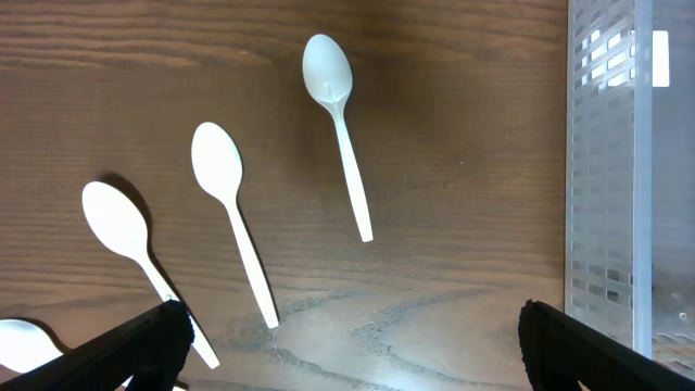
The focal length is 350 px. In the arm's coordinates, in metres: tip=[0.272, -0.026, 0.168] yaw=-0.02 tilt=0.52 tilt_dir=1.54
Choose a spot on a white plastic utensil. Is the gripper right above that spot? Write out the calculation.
White plastic utensil: at (324, 63)
Where the gripper would land: (347, 255)
Offset right in the picture ≈ -0.020 m
Offset up in the picture ≈ 0.150 m
Picture right, in the arm's axes = (cos(yaw), sin(yaw)) = (cos(-0.02), sin(-0.02)) = (1.000, -0.020)
Picture up, in the arm's axes = (-sin(yaw), cos(yaw)) = (0.020, 1.000)
Move = offset right × picture right + offset up × picture up = -0.020 × (1.000, -0.020) + 0.150 × (0.020, 1.000) = (-0.017, 0.150) m
Target = tip + move = (0.272, -0.026) + (-0.017, 0.150) = (0.255, 0.124) m
Distance to move = √((-0.017)² + 0.150²) = 0.151 m
Lined up (within 0.02 m)? 0.151 ≥ 0.02, so no
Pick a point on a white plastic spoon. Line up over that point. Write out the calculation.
White plastic spoon: at (112, 213)
Where the gripper would land: (347, 255)
Offset right in the picture ≈ -0.182 m
Offset up in the picture ≈ 0.030 m
Picture right, in the arm's axes = (cos(yaw), sin(yaw)) = (cos(-0.02), sin(-0.02)) = (1.000, -0.020)
Picture up, in the arm's axes = (-sin(yaw), cos(yaw)) = (0.020, 1.000)
Move = offset right × picture right + offset up × picture up = -0.182 × (1.000, -0.020) + 0.030 × (0.020, 1.000) = (-0.181, 0.034) m
Target = tip + move = (0.272, -0.026) + (-0.181, 0.034) = (0.091, 0.008) m
Distance to move = √((-0.181)² + 0.034²) = 0.184 m
Already lined up (within 0.02 m)? 0.184 ≥ 0.02, so no
